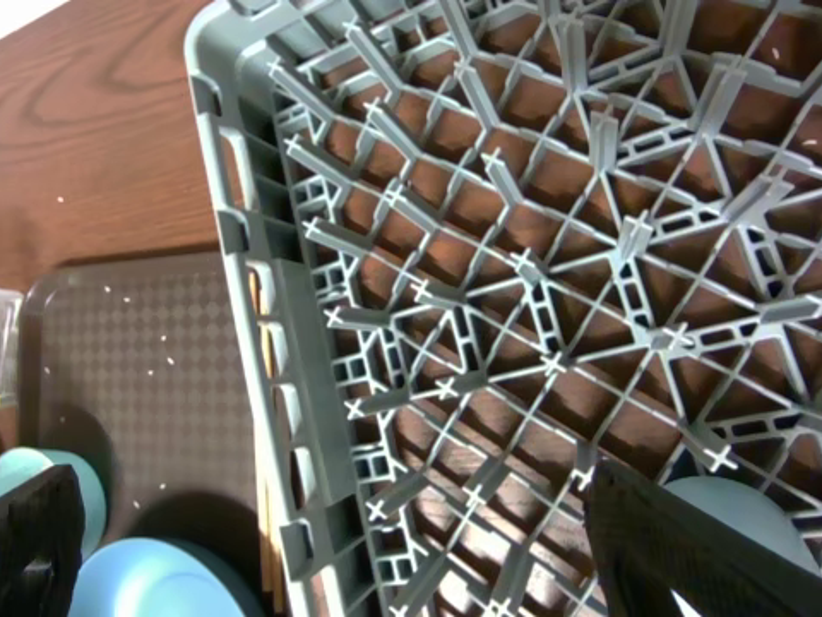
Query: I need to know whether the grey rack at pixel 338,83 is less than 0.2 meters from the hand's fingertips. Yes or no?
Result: No
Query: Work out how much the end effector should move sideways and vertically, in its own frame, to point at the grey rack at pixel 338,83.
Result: Left: 0.003 meters / up: 0.050 meters
